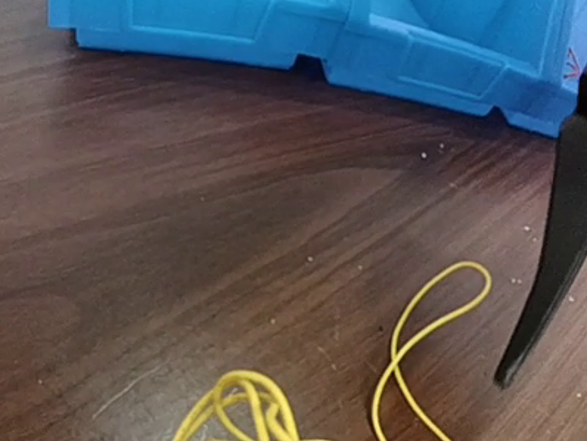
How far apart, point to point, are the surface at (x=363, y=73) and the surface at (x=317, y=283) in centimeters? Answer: 14.4 centimetres
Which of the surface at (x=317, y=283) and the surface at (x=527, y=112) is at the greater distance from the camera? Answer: the surface at (x=527, y=112)
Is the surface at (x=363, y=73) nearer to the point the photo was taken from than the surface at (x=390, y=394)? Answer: no
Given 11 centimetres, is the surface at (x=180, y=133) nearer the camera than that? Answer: no
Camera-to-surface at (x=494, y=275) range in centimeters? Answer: 23.6 centimetres
